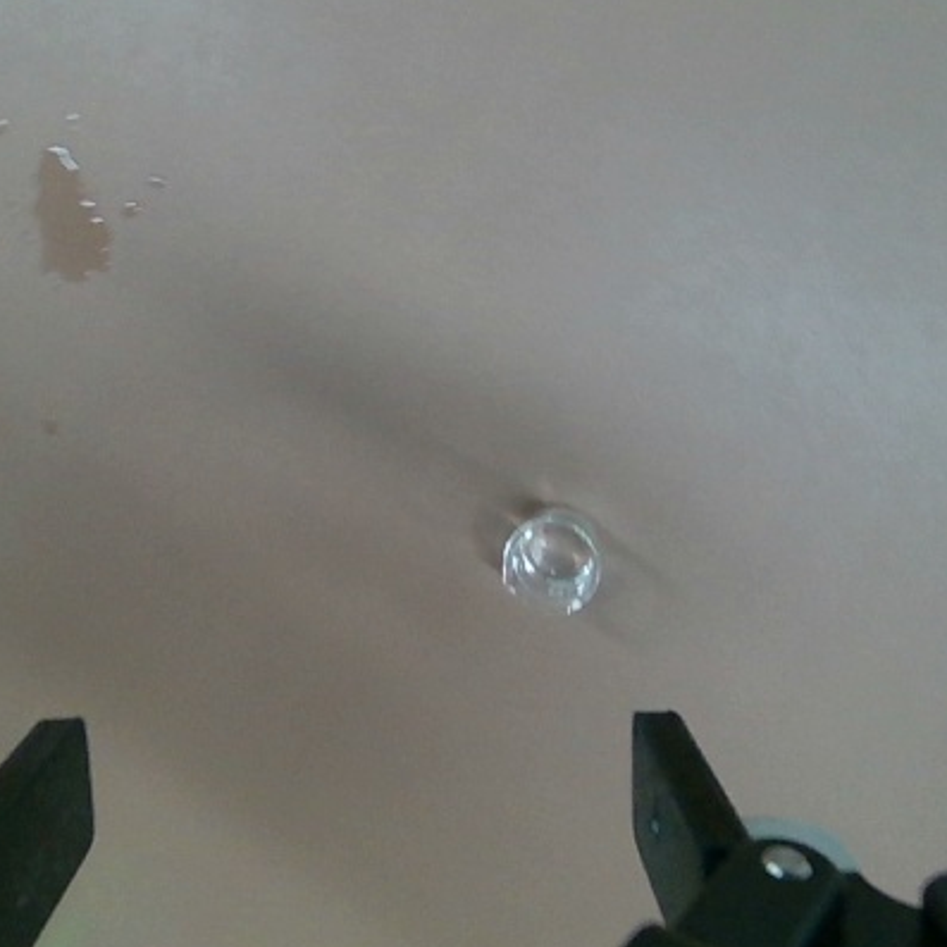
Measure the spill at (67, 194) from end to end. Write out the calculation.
True size ≈ 8.8 cm
Opposite edges: (60, 147), (82, 279)
Apparent size = √((82 - 60)² + (279 - 147)²) = 134 px
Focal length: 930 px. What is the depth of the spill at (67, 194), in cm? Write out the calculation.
Depth = focal length × true size / apparent size = 930 × 8.8 / 134 = 61.1 cm
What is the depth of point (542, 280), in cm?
53.3
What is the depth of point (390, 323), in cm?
55.7
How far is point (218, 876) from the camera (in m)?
0.605
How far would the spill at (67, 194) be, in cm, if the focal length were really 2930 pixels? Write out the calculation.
Depth = focal length × true size / apparent size = 2930 × 8.8 / 134 = 192.4 cm
